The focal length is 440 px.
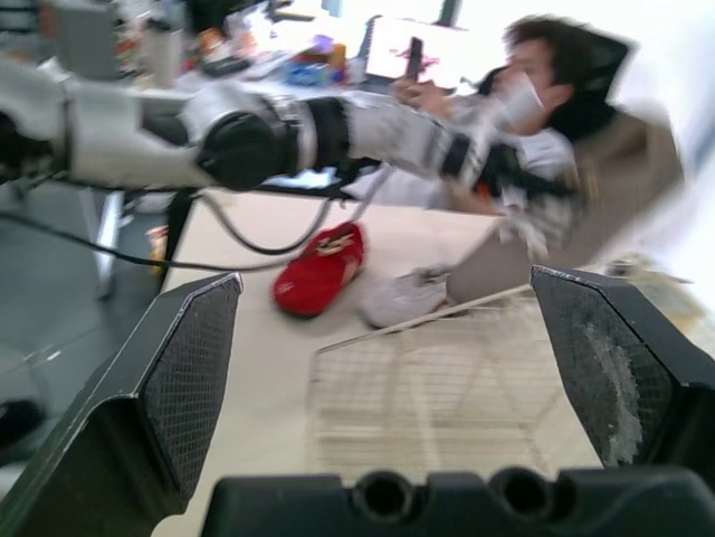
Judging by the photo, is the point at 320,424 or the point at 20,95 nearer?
the point at 20,95

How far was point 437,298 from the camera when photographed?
512 millimetres

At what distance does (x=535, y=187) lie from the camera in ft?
1.275

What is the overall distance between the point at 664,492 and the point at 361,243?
50.6cm

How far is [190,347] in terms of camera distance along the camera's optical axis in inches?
2.91

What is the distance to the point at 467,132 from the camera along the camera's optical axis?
1.358 ft

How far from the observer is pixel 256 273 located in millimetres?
552

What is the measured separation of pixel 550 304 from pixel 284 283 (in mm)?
427

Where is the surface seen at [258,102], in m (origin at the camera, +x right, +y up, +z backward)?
(-0.080, 0.129, -0.338)

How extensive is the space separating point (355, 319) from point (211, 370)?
1.449ft

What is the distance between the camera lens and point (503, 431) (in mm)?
418

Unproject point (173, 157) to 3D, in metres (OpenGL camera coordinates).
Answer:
(-0.138, 0.081, -0.317)

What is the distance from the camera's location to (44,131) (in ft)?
0.903

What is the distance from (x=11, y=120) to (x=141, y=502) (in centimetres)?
29.7

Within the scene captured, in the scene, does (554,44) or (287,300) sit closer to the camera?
(287,300)

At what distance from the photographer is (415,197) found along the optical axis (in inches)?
37.52

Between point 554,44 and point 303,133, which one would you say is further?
point 554,44
